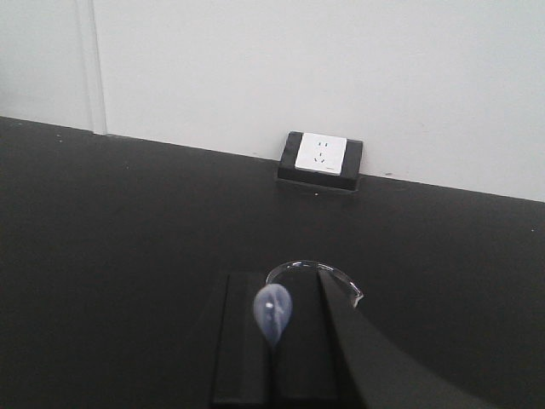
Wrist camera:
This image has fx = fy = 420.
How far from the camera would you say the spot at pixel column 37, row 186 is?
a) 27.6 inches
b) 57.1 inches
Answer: a)
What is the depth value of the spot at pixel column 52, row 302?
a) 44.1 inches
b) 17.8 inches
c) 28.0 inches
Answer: b)
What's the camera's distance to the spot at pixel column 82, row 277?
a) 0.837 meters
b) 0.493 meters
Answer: b)
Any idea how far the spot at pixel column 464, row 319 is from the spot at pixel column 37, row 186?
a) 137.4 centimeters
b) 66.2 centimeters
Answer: b)
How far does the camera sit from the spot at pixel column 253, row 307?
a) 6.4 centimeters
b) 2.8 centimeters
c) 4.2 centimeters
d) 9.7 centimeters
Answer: d)
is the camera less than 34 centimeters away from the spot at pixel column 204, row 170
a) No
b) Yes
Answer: a)
